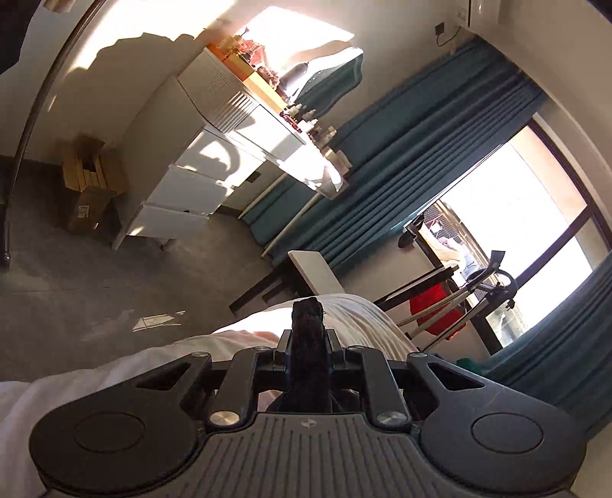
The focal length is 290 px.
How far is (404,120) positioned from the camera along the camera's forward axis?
1767 millimetres

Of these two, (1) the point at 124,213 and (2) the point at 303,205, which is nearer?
(1) the point at 124,213

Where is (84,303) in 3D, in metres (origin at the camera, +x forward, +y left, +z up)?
(0.723, 0.746, -0.121)

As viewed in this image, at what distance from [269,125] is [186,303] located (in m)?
0.808

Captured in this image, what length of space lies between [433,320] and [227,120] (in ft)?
4.299

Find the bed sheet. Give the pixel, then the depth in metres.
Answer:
(114, 367), 0.195 metres

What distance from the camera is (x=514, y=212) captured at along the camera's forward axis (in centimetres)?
171.6

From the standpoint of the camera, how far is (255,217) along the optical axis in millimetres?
2132

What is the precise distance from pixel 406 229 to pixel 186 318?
1472 millimetres

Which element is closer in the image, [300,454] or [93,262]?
[300,454]

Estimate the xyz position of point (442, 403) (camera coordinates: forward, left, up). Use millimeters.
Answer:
(62, -34, -35)

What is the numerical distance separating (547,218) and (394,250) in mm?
1282

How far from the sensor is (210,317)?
4.066 feet

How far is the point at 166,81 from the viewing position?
84.0cm

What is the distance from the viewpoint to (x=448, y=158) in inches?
65.23

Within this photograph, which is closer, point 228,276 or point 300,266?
point 300,266

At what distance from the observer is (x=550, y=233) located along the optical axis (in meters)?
1.573

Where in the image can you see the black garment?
(308, 367)

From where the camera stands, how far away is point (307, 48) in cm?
109.5
